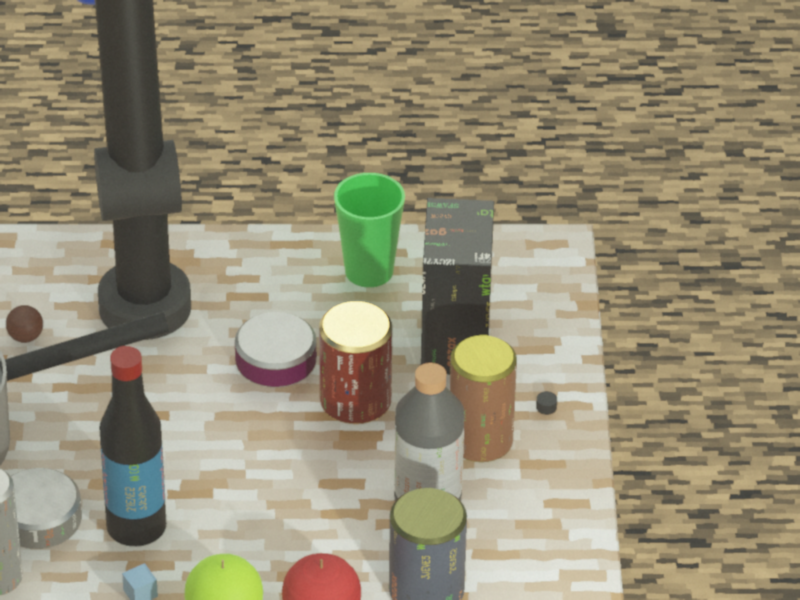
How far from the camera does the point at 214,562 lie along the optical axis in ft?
10.476

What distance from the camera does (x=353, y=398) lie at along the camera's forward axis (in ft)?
11.142

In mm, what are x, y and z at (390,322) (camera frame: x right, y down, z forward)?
(-10, 23, 3382)

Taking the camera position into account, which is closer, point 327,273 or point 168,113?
point 327,273

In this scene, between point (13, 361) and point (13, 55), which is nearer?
point (13, 361)

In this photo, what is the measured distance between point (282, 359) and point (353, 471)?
150 millimetres

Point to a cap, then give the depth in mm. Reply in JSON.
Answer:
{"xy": [546, 402], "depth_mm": 3435}

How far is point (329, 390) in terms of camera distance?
340.4cm

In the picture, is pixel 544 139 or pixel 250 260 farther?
pixel 544 139

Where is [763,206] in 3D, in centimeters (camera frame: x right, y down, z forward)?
(54.3, -14.0, 500.1)

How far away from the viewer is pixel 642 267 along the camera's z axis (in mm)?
4900

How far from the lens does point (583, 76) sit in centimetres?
522.1

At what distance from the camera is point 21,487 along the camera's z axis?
3309 millimetres

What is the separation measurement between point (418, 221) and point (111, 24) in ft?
5.581

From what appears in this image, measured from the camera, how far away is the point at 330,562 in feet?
10.476

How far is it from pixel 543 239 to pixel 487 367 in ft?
1.165

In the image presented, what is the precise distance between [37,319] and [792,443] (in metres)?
1.483

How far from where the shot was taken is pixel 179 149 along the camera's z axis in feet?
16.677
